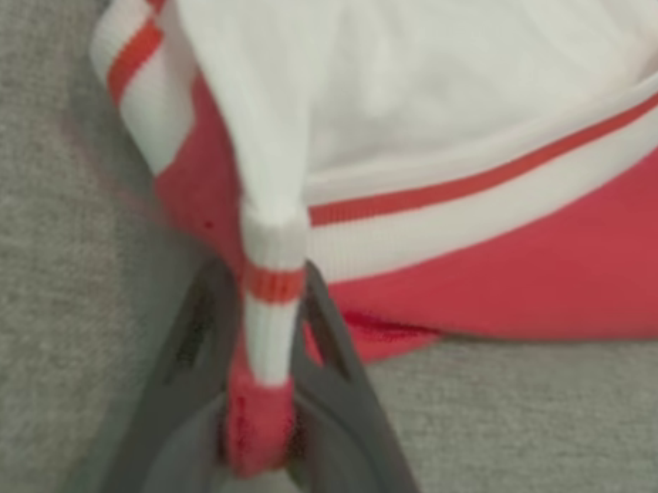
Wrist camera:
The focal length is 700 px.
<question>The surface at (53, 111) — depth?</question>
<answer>The distance from the camera to the surface at (53, 111) is 9.8 centimeters.</answer>
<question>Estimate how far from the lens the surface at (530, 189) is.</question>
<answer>The surface at (530, 189) sits 13.7 centimeters from the camera.</answer>
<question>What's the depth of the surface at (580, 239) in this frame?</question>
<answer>From the viewpoint of this photo, the surface at (580, 239) is 15.6 centimeters away.</answer>
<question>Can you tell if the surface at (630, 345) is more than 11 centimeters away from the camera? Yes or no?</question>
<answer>Yes</answer>
